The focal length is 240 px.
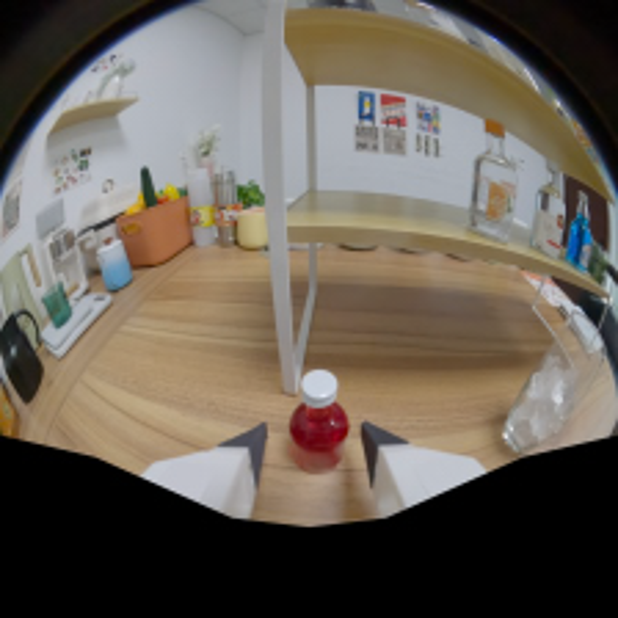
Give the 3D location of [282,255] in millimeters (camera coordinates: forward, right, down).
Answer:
(141, -16, -33)

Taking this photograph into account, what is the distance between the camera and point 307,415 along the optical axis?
127 mm

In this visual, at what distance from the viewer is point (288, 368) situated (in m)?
0.20

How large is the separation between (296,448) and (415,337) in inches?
8.50

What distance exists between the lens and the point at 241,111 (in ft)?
4.54

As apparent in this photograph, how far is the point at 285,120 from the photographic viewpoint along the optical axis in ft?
4.67

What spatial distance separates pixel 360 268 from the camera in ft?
1.50

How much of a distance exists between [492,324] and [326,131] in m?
1.82

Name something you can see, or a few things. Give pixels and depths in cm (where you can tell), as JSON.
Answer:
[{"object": "wooden table", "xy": [415, 346], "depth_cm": 27.4}, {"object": "shelf", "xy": [401, 222], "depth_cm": 14.4}, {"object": "clear glass bottle", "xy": [495, 186]}]

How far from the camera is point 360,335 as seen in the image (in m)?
0.29

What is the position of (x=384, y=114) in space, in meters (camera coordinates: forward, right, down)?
(1.307, 0.584, -1.516)

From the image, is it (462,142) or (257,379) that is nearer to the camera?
(257,379)

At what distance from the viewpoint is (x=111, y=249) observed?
1.222 feet

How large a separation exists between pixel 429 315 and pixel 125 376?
42.4 centimetres

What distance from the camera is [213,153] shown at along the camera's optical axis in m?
1.04

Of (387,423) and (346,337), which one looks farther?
(346,337)

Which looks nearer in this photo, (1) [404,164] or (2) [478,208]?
(2) [478,208]

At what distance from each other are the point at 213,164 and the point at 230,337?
125.3cm
